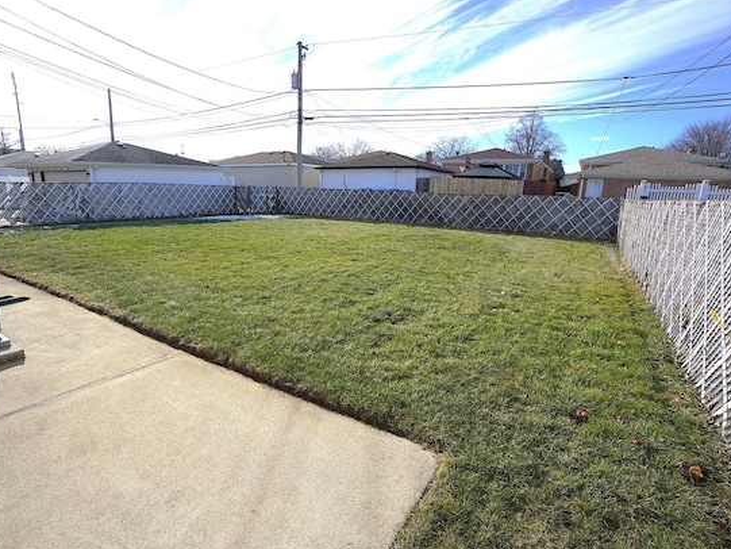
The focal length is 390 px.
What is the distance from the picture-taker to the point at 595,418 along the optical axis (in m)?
2.57

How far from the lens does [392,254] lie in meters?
8.04

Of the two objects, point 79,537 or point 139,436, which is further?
point 139,436

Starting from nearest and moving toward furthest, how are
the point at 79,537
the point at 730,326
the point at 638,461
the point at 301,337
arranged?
the point at 79,537 → the point at 638,461 → the point at 730,326 → the point at 301,337

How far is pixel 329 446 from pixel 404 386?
0.81 m

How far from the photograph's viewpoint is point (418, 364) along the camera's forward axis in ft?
10.5

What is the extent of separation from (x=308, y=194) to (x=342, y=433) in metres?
17.4

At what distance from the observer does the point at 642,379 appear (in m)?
3.14

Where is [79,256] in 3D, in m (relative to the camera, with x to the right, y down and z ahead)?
(-5.39, -0.34, 7.10)

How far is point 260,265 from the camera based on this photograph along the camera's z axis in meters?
6.62

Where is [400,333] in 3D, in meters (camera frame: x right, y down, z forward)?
(0.34, 0.58, 3.85)

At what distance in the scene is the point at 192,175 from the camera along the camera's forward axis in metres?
19.1

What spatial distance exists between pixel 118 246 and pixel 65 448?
7.15 meters

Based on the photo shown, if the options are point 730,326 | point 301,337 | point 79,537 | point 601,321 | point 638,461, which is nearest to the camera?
point 79,537

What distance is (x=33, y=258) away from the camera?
684cm

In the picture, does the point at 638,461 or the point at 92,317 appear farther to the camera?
the point at 92,317

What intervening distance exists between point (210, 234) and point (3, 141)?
49826 mm

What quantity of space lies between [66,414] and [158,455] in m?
0.87

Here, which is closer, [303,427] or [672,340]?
[303,427]

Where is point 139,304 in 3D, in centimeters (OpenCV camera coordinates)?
(-262, 35, 441)

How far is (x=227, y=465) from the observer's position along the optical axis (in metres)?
2.09

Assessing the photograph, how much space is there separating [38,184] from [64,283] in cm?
1104

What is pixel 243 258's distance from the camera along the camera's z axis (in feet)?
23.6
